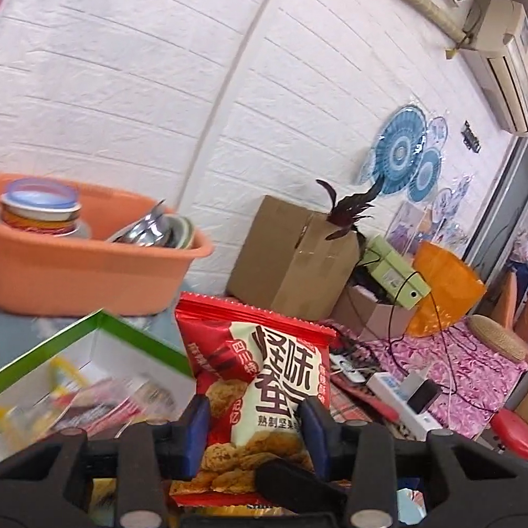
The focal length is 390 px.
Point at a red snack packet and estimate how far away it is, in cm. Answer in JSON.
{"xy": [256, 363], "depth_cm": 15.0}
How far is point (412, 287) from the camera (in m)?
0.99
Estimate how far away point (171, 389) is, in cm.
37.9
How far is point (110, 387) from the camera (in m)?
0.27
